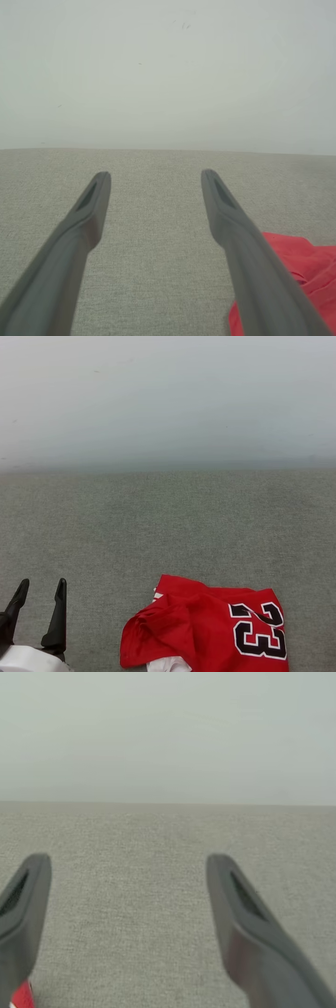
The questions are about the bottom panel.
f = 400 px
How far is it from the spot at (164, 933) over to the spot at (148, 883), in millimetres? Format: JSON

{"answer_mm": 64}

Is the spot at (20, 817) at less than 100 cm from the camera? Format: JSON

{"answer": true}

